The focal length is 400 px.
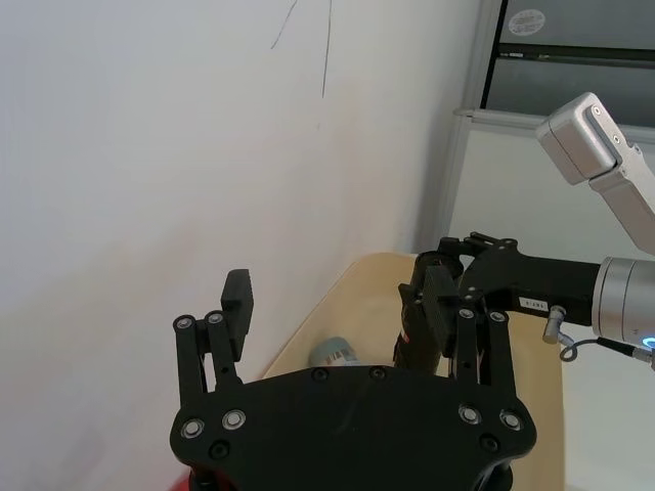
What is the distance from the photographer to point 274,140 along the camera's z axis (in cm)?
32.3

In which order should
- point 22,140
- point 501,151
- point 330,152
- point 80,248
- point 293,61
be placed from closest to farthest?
1. point 22,140
2. point 80,248
3. point 293,61
4. point 330,152
5. point 501,151

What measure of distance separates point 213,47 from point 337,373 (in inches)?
7.95

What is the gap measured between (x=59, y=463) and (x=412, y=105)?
62.8 cm

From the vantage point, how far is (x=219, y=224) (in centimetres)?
28.3

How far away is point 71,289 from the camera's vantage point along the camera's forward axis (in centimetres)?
18.8

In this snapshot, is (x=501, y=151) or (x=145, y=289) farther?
(x=501, y=151)

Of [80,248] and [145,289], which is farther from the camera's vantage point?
[145,289]

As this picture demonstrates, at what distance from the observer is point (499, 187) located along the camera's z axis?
0.90m

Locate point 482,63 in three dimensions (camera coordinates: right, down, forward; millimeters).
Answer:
(380, -446, 974)

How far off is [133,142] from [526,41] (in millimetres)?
1288

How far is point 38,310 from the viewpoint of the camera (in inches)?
6.88

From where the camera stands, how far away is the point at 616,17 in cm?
106.8

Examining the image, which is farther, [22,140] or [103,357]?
[103,357]

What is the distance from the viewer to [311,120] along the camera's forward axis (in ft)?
1.21

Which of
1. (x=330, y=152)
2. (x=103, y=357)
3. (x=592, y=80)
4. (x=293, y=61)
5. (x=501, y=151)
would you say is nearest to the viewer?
(x=103, y=357)

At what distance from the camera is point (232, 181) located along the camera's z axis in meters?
0.28

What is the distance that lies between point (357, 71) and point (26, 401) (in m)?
0.40

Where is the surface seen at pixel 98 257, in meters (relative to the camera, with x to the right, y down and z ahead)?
(-0.113, 0.005, 0.198)

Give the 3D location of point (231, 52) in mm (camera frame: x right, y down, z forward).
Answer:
(-59, -121, 249)

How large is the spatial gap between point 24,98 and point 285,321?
1.018 feet

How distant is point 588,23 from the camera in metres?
1.09
